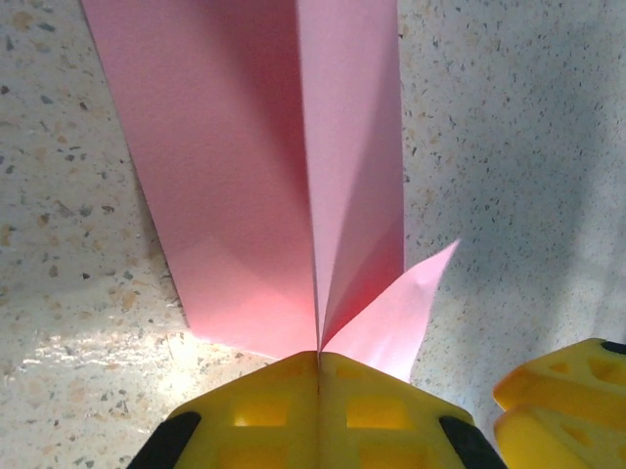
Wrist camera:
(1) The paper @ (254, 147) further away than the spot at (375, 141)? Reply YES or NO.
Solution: NO
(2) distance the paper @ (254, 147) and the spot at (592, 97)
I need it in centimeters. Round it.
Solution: 25
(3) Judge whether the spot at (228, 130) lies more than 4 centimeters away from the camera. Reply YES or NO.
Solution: YES
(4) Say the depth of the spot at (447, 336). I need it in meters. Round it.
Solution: 0.21
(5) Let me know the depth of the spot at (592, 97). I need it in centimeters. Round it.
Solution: 24
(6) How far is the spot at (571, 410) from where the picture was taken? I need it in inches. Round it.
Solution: 4
